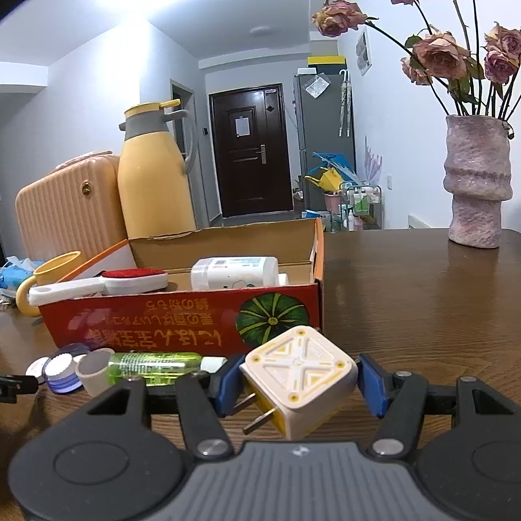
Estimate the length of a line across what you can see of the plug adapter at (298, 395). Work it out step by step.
Physical size ≈ 4.2 cm
Opposite edges: (260, 346), (320, 424)
Apparent size = √((320 - 260)² + (424 - 346)²) = 98 px
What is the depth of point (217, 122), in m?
4.04
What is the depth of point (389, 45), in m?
1.19
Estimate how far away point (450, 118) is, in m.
0.42
